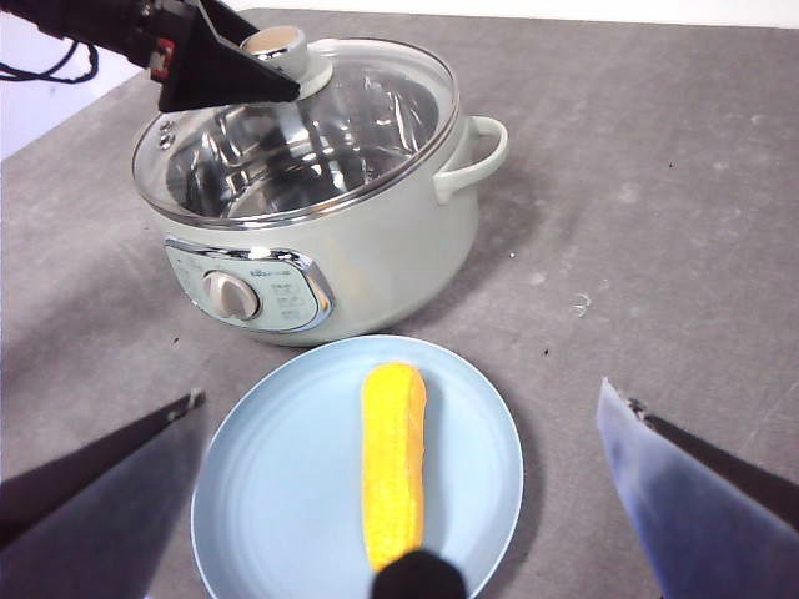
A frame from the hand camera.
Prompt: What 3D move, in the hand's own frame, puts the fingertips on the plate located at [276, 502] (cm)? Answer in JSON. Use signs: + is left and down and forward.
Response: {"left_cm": 8.2, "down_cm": 17.2, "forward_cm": 16.4}

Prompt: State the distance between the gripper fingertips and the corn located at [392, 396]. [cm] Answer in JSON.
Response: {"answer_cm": 22.1}

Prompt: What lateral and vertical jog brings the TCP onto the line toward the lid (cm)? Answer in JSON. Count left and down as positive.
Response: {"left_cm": 12.0, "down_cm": -0.4}

